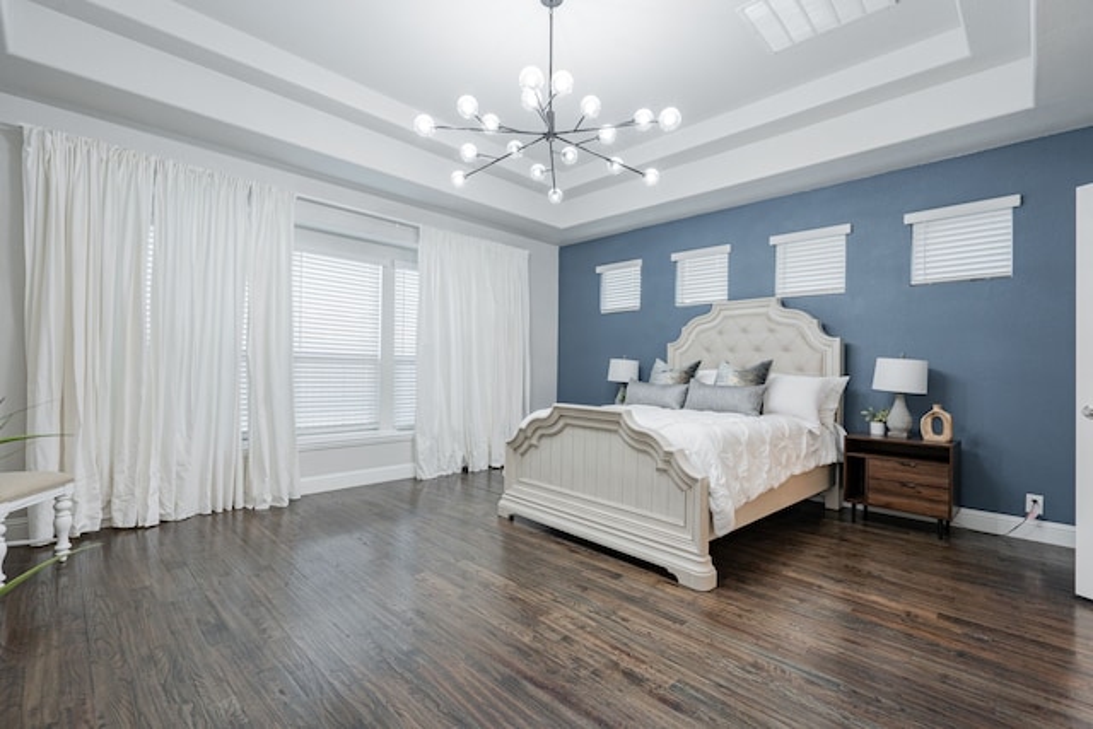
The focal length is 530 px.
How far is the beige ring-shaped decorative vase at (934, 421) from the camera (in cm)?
360.9
